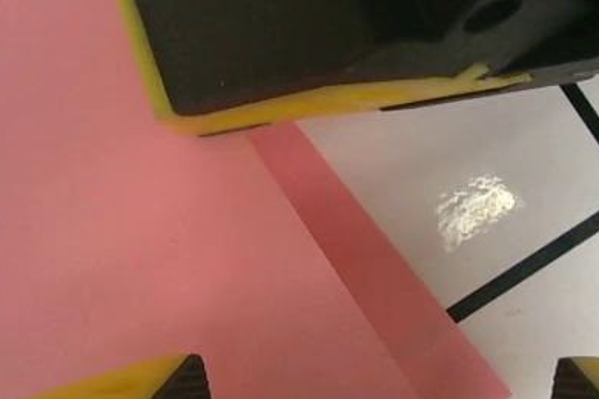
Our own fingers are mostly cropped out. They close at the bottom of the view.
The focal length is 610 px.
my fingertips and the pink paper located at (69, 240): how far apart in cm? Tell me briefly.
Something like 8.6 cm.
